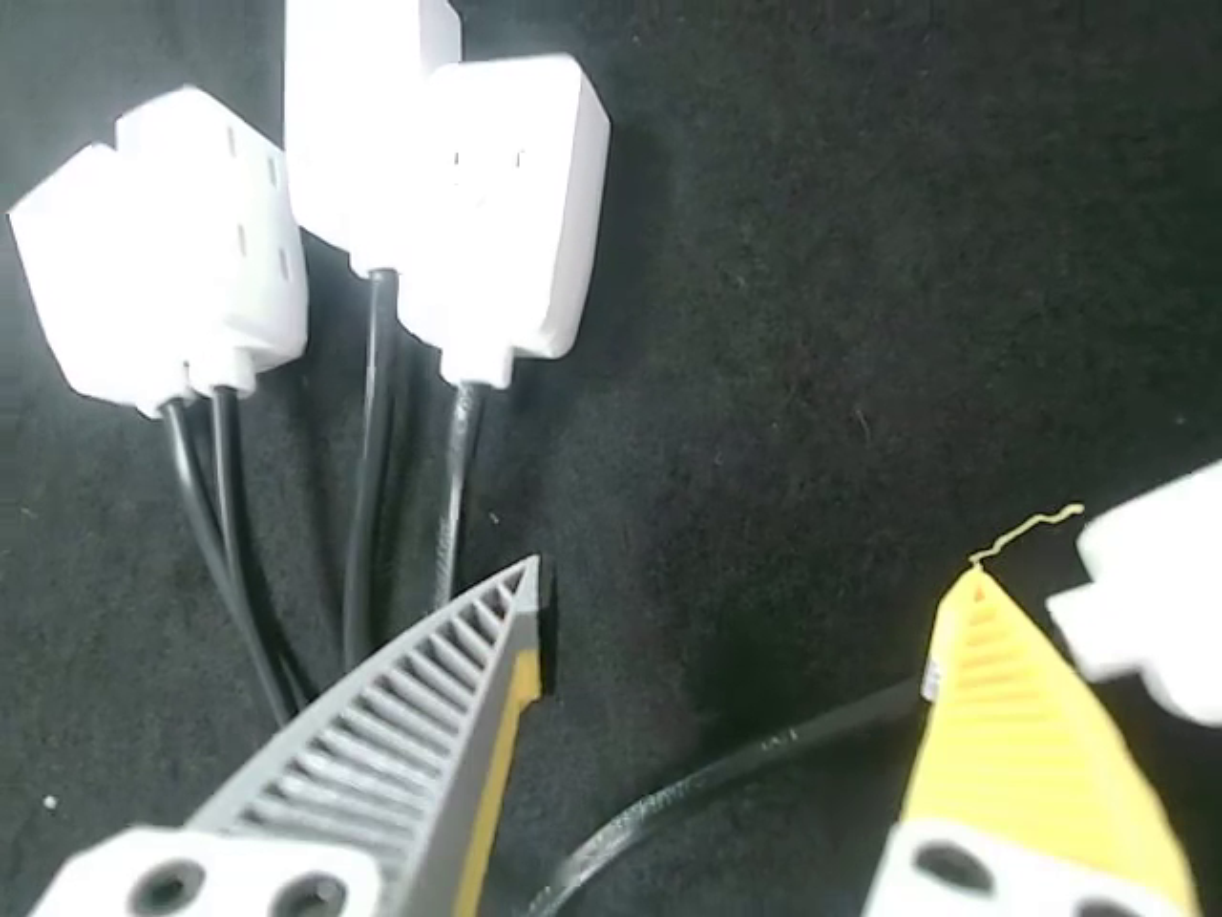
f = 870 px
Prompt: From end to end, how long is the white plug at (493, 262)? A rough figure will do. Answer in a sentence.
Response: The longest visible dimension of the white plug at (493, 262) is 6cm.

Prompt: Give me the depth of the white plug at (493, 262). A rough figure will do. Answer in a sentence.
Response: The camera is separated from the white plug at (493, 262) by 15cm.

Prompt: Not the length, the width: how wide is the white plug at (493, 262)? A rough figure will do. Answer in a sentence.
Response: The span of the white plug at (493, 262) from edge to edge is 3cm.

